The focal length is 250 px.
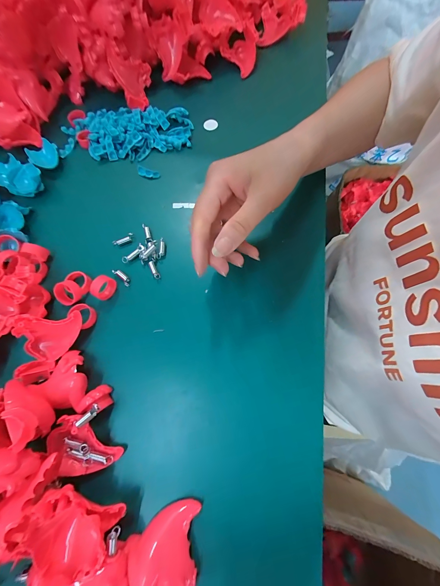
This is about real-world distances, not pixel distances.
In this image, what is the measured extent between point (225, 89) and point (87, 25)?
0.200 metres

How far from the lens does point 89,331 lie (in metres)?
0.265

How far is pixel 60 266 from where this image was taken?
296mm

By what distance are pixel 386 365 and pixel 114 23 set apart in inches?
20.59

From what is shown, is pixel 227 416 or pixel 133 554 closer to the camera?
pixel 133 554

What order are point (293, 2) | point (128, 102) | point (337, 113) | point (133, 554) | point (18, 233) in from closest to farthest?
point (133, 554)
point (337, 113)
point (18, 233)
point (128, 102)
point (293, 2)

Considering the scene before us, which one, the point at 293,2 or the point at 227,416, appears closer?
the point at 227,416

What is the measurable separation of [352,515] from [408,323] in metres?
0.505

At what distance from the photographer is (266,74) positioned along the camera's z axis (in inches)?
15.79

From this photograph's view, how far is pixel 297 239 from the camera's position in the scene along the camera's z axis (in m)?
0.287

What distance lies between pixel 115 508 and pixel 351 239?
0.323 meters

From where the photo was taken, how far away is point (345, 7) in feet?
3.710

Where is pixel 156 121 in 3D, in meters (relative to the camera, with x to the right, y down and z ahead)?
(-0.091, -0.244, 0.352)

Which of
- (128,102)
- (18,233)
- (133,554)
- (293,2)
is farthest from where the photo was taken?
(293,2)

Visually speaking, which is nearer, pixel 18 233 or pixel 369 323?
pixel 369 323

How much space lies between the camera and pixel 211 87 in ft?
1.279

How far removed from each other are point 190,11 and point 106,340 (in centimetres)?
47.8

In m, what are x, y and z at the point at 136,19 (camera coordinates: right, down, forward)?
(-0.117, -0.383, 0.346)

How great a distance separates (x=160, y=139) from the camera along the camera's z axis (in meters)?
0.335

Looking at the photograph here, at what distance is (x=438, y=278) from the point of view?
0.170 m

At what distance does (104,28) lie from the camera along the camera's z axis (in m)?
0.342

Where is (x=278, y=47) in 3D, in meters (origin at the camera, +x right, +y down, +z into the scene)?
(0.093, -0.390, 0.392)

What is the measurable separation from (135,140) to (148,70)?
0.428 feet
